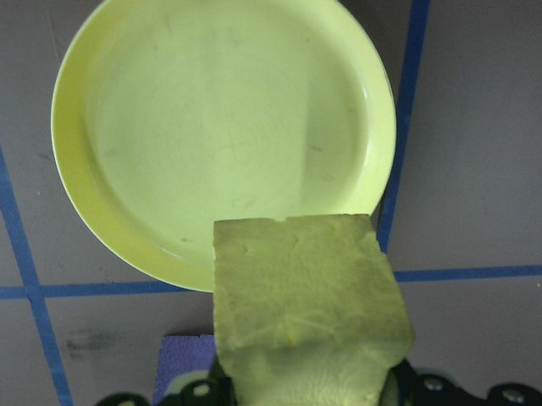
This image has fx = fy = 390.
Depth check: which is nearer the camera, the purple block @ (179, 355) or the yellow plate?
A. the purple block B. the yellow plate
B
